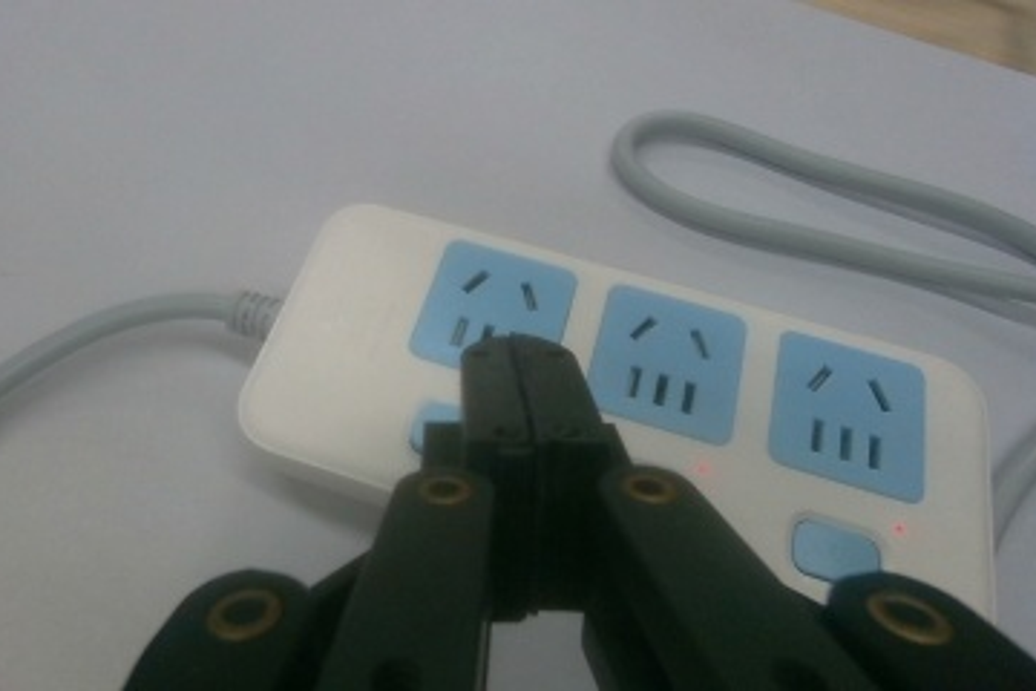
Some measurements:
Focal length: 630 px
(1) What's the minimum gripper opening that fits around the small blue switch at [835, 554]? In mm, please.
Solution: 11 millimetres
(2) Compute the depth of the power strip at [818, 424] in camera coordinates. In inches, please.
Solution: 5.5 inches
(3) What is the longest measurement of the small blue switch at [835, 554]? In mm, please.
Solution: 18 millimetres
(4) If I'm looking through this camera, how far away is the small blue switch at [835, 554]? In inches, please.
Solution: 5.1 inches
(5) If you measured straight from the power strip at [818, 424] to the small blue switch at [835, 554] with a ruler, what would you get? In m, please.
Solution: 0.028 metres
